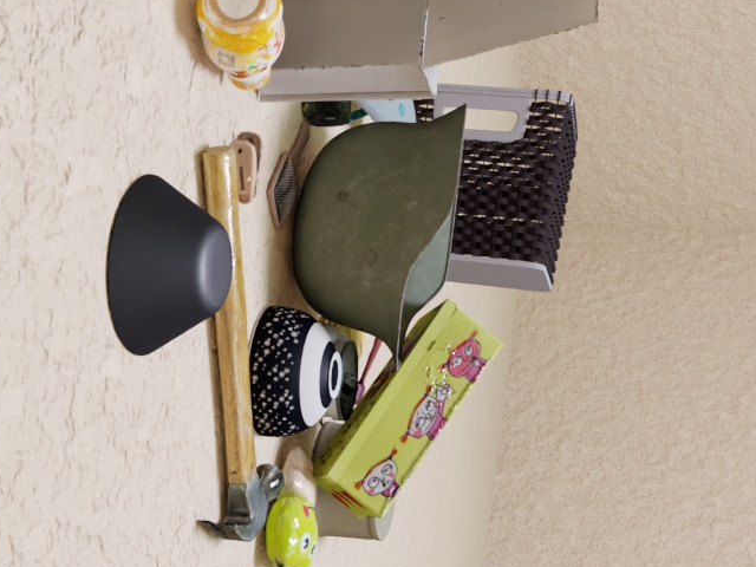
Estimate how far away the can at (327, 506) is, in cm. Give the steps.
Edges: (340, 421), (348, 537)
Actual size across the line of sight ≈ 13.1 cm
Size in the image = sqrt((348 - 340)^2 + (537 - 421)^2) = 116 px
Focal length ≈ 1080 px
Depth = focal length * actual size / size in the image = 1080 * 13.1 / 116 = 122.0 cm
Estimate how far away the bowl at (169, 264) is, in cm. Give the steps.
Edges: (146, 174), (146, 355)
Actual size across the line of sight ≈ 12.2 cm
Size in the image = 355 - 174 = 181 px
Depth = focal length * actual size / size in the image = 1080 * 12.2 / 181 = 72.8 cm
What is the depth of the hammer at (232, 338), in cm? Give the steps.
Edges: (240, 139), (242, 540)
Actual size across the line of sight ≈ 32.2 cm
Size in the image = sqrt((242 - 240)^2 + (540 - 139)^2) = 401 px
Depth = focal length * actual size / size in the image = 1080 * 32.2 / 401 = 86.7 cm
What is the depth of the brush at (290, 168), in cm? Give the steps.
Edges: (303, 121), (282, 229)
Actual size across the line of sight ≈ 10.6 cm
Size in the image = sqrt((303 - 282)^2 + (229 - 121)^2) = 110 px
Depth = focal length * actual size / size in the image = 1080 * 10.6 / 110 = 104.1 cm
